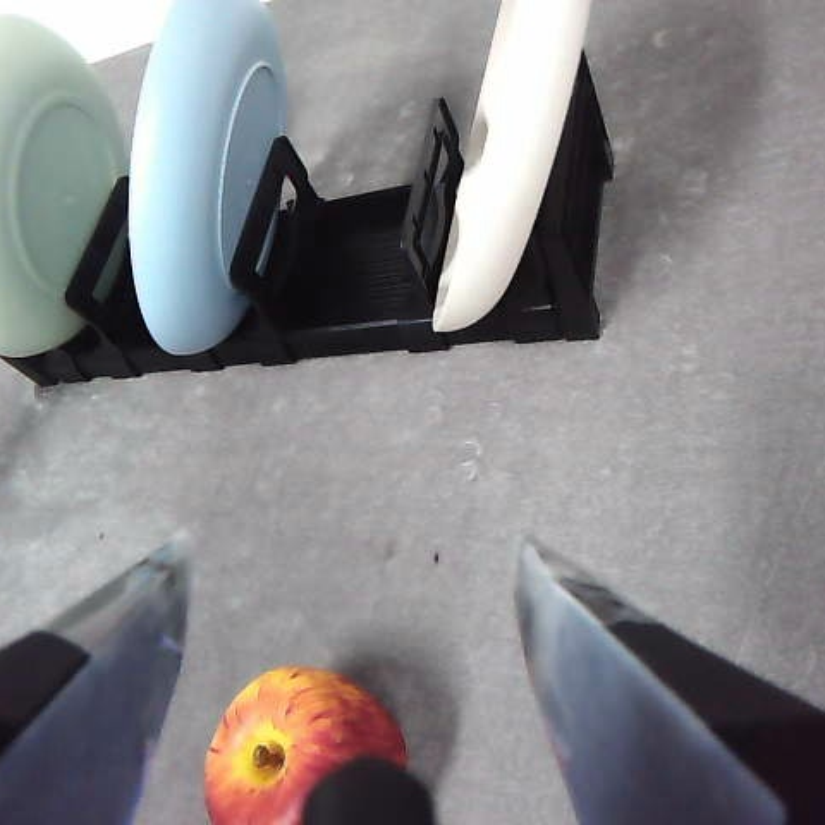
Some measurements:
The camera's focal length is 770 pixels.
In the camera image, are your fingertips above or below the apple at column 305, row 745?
above
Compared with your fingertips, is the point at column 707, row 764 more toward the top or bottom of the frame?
bottom
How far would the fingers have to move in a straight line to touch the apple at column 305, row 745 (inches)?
6.5in
